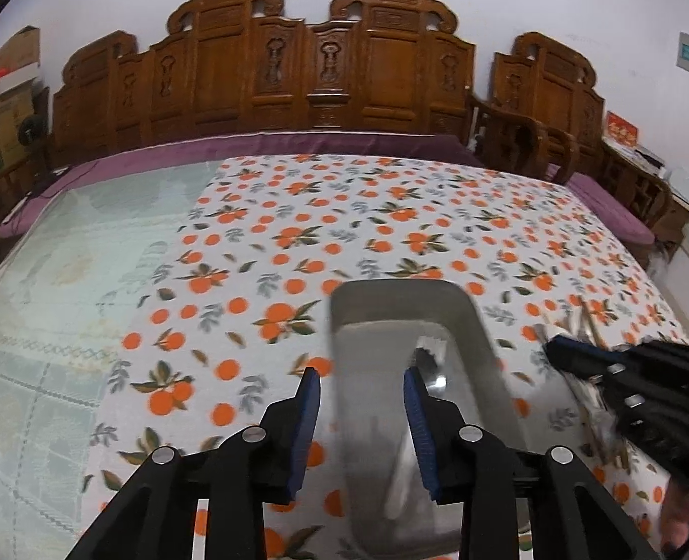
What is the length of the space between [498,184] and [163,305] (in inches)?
25.07

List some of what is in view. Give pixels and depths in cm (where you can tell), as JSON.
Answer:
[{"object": "grey metal tray", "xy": [359, 304], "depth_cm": 27.3}, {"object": "fork", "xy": [431, 354], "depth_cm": 24.3}, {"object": "table", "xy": [87, 284]}]

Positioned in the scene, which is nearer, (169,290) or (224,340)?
(224,340)

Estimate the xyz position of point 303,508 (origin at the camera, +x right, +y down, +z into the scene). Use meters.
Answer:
(-0.031, 0.155, 0.168)

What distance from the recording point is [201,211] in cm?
43.5

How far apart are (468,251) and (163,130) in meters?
1.336

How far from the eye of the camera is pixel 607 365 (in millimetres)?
112

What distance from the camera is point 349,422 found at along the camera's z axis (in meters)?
0.217

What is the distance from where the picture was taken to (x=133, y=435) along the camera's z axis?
0.190 m

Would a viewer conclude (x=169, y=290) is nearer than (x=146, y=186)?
Yes

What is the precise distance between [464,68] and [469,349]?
1.284m

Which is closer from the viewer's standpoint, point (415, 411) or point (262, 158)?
point (415, 411)

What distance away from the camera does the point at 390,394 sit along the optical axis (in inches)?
9.26

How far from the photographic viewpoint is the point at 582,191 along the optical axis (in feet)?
2.942

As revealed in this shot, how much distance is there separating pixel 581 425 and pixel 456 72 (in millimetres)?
1323

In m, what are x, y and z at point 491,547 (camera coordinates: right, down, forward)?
(0.027, 0.049, 0.036)

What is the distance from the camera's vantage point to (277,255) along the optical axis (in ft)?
1.186

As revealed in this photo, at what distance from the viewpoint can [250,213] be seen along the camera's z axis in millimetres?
429
